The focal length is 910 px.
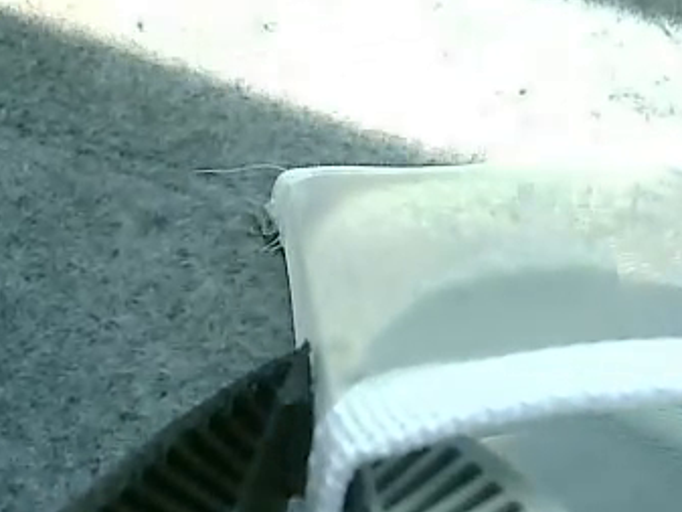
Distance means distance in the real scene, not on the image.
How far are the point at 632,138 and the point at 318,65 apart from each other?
0.342 feet

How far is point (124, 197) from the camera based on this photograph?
0.29 m

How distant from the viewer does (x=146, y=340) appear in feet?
0.93

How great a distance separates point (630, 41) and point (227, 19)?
13.3 cm

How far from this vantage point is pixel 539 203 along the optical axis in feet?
0.92

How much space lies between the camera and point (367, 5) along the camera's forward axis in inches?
12.00

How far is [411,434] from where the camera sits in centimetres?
11.3

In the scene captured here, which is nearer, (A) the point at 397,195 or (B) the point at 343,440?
(B) the point at 343,440

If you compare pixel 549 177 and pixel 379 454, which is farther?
pixel 549 177

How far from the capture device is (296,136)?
0.30 m

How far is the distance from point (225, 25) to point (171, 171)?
53 millimetres

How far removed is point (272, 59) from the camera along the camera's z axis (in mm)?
302

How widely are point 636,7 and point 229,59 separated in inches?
5.34

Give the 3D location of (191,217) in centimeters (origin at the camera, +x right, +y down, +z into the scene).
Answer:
(-4.8, -1.2, 29.1)

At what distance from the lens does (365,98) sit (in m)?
0.30

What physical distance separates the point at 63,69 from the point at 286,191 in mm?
85

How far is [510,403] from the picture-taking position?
115 millimetres

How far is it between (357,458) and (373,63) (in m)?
0.21

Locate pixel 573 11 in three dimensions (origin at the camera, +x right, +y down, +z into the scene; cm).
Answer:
(7.7, -8.1, 30.3)

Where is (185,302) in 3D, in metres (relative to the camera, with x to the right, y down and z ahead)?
(-0.049, 0.014, 0.285)

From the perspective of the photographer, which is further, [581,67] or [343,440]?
[581,67]
